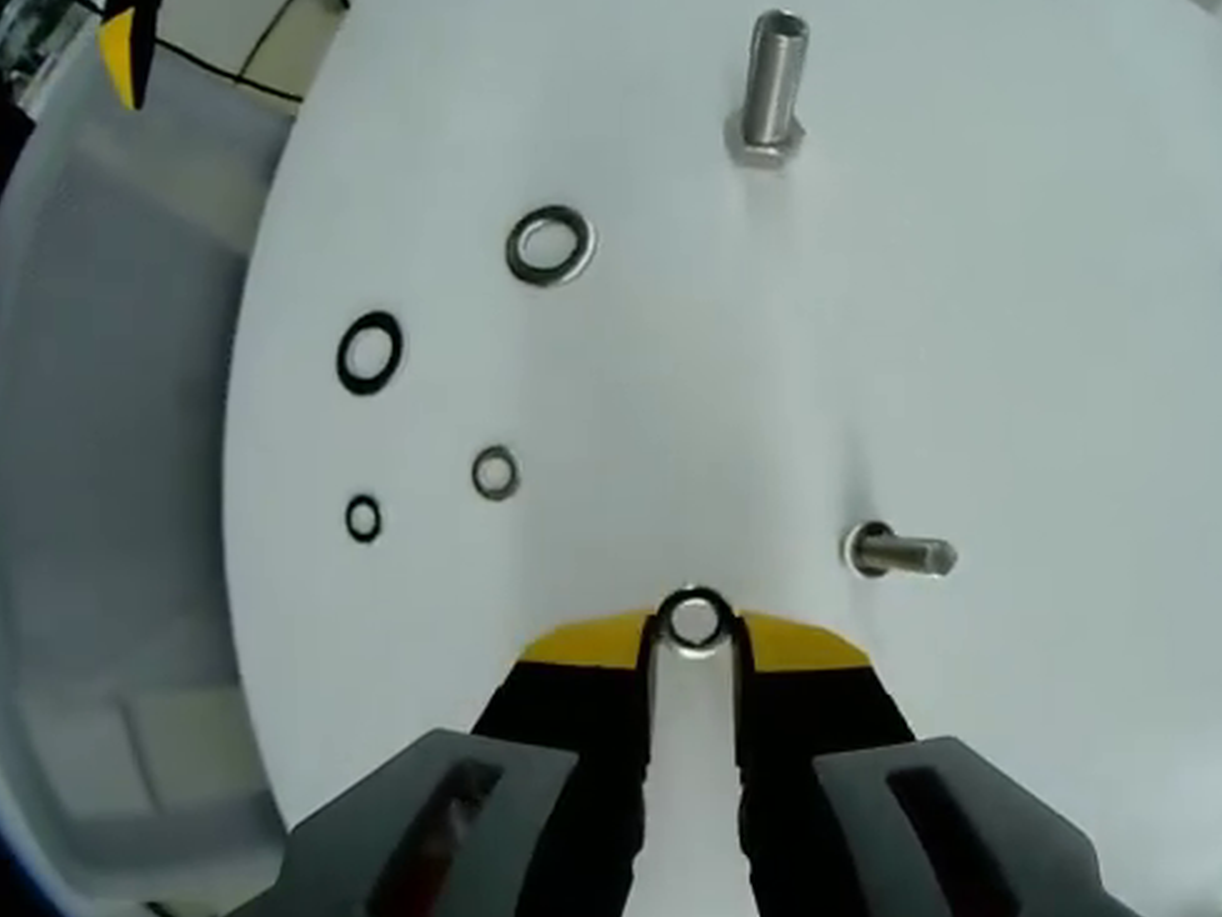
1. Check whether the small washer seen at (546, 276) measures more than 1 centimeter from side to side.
Yes.
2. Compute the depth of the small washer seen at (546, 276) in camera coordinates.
About 19.2 centimeters.
